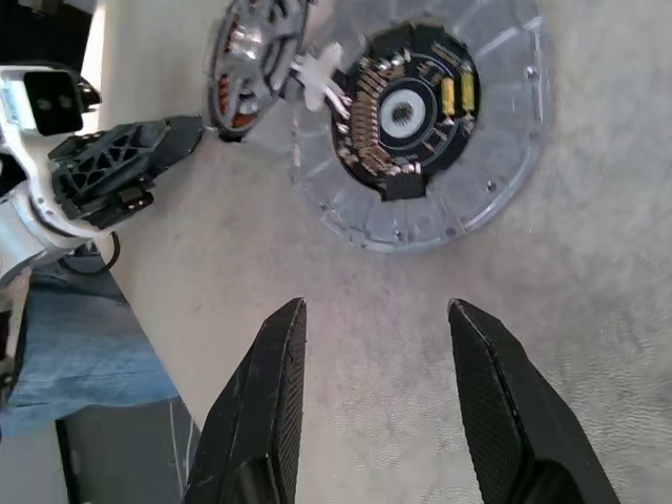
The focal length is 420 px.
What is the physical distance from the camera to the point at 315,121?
0.163m

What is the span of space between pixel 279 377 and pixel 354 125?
0.110 metres

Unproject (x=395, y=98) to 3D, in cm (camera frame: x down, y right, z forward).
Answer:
(-5.5, 2.3, 14.8)

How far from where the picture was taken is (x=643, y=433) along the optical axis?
10.0 cm

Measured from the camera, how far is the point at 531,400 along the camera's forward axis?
6.7cm

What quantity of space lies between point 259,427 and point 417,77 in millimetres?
126

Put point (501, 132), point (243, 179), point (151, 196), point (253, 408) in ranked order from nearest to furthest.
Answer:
1. point (253, 408)
2. point (501, 132)
3. point (243, 179)
4. point (151, 196)

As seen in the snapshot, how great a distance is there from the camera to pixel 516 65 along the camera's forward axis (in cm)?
12.9

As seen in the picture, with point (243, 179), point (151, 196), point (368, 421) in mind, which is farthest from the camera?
point (151, 196)

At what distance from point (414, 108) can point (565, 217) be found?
6.2 centimetres

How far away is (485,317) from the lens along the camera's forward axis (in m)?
0.088

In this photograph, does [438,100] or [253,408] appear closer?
[253,408]

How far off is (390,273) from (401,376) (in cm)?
3.8

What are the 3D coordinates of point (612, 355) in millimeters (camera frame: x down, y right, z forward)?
(27, 72, 106)

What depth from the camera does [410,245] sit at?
0.151 m

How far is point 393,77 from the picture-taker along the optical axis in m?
0.148

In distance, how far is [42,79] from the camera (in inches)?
10.42

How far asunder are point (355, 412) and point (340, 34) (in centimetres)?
15.1

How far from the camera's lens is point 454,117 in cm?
13.8

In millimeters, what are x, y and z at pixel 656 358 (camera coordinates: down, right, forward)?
(26, 78, 100)

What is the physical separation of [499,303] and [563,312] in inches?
0.72

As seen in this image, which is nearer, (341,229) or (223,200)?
(341,229)

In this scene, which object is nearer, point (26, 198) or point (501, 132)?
point (501, 132)
